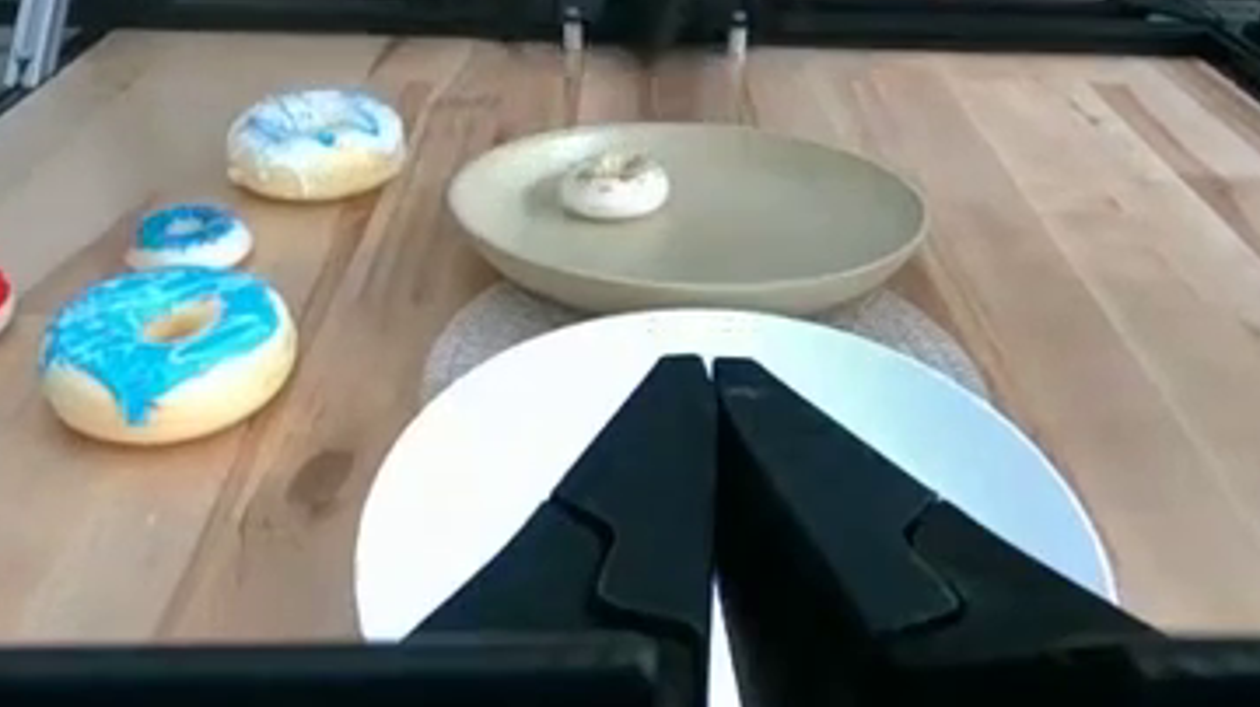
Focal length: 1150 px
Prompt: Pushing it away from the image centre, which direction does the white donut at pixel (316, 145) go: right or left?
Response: left

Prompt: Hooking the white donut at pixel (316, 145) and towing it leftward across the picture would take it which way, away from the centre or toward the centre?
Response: away from the centre

